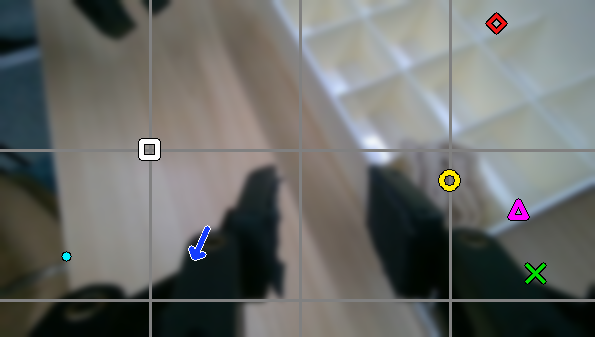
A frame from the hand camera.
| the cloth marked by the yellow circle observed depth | 18.7 cm |
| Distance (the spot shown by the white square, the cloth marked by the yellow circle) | 22.7 cm |
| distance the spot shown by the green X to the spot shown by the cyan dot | 33.0 cm |
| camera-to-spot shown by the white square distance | 25.2 cm |
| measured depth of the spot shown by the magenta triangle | 21.9 cm |
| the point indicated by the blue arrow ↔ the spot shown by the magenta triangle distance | 23.8 cm |
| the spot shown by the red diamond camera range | 26.8 cm |
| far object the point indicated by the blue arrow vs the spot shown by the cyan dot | the spot shown by the cyan dot |
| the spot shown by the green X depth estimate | 20.7 cm |
